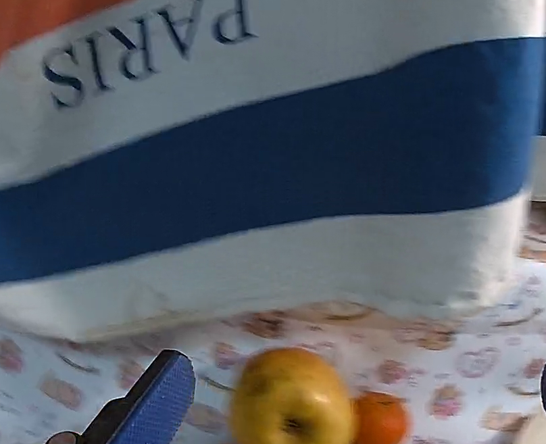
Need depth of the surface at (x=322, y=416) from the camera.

~237 mm.

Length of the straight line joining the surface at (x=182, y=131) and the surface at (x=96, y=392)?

~249 mm.

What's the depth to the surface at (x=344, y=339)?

~298 mm.

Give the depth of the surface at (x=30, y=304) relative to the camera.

~226 mm.

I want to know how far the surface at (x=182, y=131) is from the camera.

~210 mm.

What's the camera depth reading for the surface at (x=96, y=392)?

~321 mm.

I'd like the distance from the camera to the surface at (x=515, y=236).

~153 mm.

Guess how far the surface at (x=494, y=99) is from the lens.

~131 mm.

